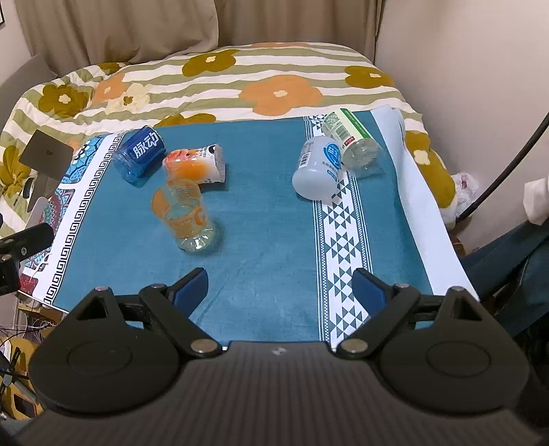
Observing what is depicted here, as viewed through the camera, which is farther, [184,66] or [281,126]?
[184,66]

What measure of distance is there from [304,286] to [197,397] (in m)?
0.26

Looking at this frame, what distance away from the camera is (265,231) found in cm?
33.5

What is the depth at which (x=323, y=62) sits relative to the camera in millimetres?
987

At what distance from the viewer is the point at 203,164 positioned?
338mm

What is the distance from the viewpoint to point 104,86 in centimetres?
102.2

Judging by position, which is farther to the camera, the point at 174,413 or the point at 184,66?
the point at 184,66

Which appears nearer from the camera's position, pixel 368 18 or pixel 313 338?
pixel 313 338

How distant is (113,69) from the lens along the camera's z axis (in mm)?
1161

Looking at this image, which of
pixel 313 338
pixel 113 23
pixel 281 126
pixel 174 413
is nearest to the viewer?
pixel 174 413

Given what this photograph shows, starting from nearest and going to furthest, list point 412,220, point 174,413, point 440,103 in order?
point 174,413 < point 412,220 < point 440,103

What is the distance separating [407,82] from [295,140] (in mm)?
917

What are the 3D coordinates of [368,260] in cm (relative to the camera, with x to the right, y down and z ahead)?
(11.4, 6.1, 30.5)

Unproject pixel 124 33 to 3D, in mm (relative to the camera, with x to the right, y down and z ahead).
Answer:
(-941, -1098, 1057)

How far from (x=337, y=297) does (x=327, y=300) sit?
0.039ft

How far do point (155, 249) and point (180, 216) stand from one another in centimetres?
9.0

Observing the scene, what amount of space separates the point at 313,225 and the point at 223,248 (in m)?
0.12

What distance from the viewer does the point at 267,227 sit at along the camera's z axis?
337mm

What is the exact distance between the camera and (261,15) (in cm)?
111.1

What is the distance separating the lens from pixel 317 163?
12.54 inches

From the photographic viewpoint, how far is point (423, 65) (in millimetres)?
804

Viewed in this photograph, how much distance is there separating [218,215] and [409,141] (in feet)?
1.68

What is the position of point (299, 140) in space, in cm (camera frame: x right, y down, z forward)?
(3.8, -12.6, 43.4)
